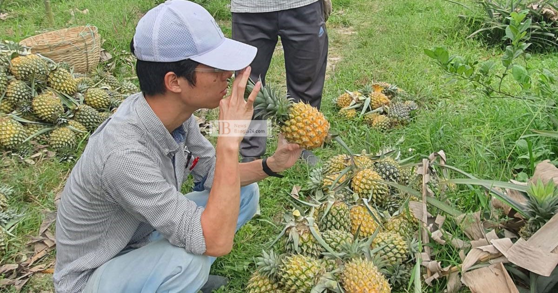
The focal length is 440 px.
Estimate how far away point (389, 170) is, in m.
3.096
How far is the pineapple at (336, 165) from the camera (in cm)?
323.4
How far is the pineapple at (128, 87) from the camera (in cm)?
546.9
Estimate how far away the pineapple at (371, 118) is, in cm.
471.9
